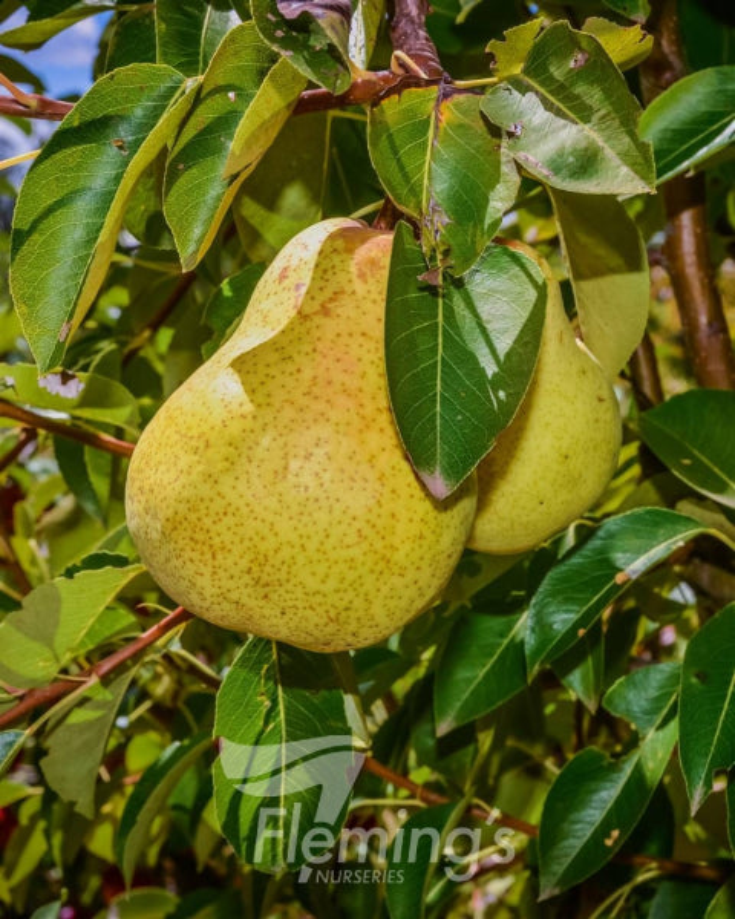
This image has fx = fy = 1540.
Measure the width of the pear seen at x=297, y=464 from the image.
8.2cm
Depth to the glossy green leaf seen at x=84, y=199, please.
36.4cm
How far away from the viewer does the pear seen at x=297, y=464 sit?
35.7cm
